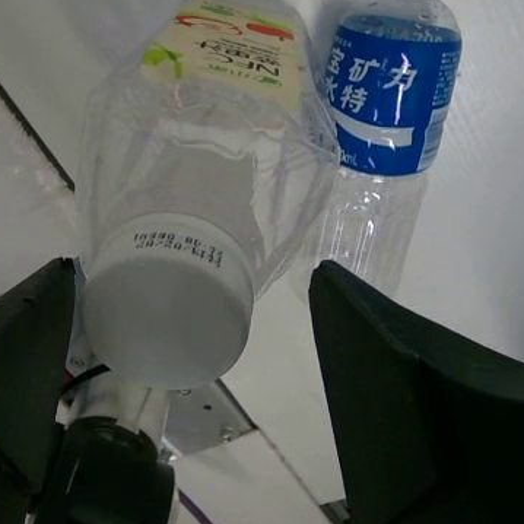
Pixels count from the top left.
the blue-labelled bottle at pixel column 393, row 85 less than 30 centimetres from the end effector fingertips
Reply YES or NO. YES
